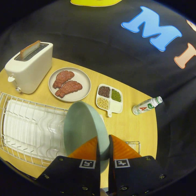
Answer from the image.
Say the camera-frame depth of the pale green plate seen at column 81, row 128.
around 20.9cm
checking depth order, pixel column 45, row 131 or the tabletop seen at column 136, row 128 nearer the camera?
pixel column 45, row 131
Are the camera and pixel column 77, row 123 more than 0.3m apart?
no
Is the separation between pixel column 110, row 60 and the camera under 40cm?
no
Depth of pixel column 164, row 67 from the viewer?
around 50.6cm
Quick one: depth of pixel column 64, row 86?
around 38.5cm
